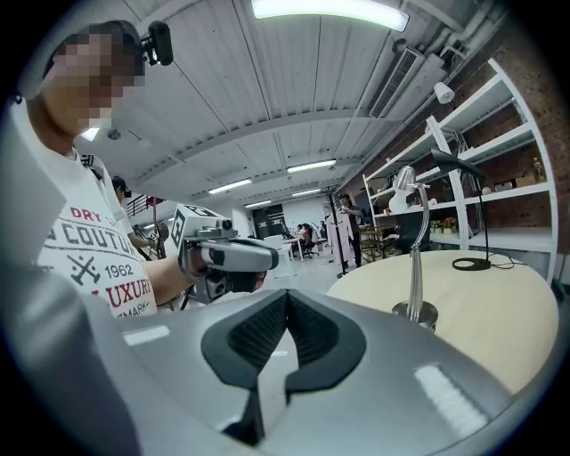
### What depth would a depth sensor at the camera report for pixel x=269, y=151? Answer in a sentence.
Measured from the camera, pixel x=269, y=151 is 2.77 meters away.

### Compare pixel x=182, y=146 with pixel x=197, y=167: which one is closer to the camera? Answer in a sentence.
Between pixel x=182, y=146 and pixel x=197, y=167, the one that comes first in depth is pixel x=182, y=146.

### Which sits in front relative to the camera, pixel x=343, y=283 or pixel x=180, y=232? Answer in a sentence.
In this photo, of pixel x=343, y=283 and pixel x=180, y=232, the one closer to the camera is pixel x=180, y=232.

### What's the depth to pixel x=321, y=270? Answer in a sentence.
Pixel x=321, y=270 has a depth from the camera of 3.00 meters.

### Estimate the camera's range to pixel x=268, y=284. Answer in a sentence.
The range from the camera to pixel x=268, y=284 is 2.71 meters.

### what is distance between pixel x=269, y=151 and pixel x=182, y=146
Answer in a sentence.
The Euclidean distance from pixel x=269, y=151 to pixel x=182, y=146 measures 1.76 meters.

